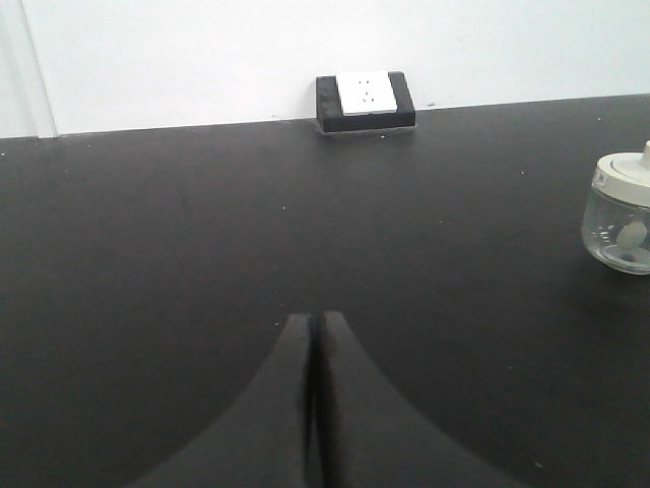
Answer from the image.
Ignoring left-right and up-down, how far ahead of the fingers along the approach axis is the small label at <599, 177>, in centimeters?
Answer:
Close to 27.7 cm.
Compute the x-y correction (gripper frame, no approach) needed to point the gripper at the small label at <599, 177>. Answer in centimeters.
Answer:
Shift 23.1 cm to the right and 3.9 cm down.
